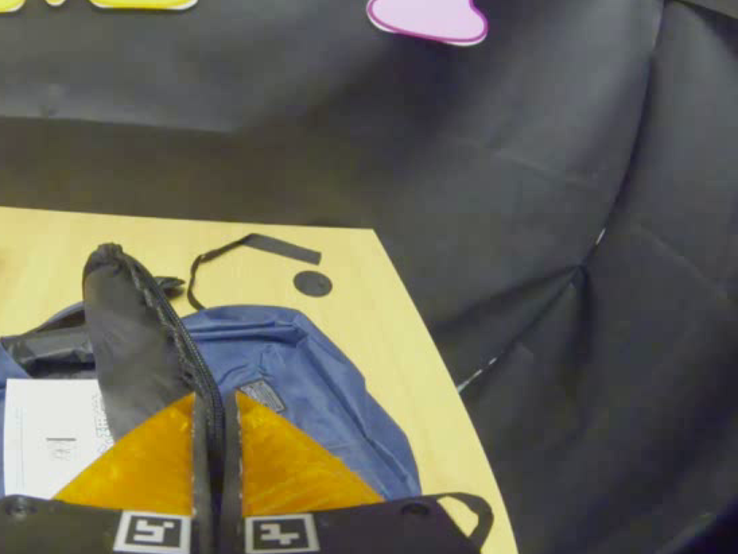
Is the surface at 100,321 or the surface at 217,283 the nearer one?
the surface at 100,321

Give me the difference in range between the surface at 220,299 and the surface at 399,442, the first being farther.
15.0 cm

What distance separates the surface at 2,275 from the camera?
44.7 cm

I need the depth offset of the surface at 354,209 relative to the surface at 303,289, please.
10.8 cm

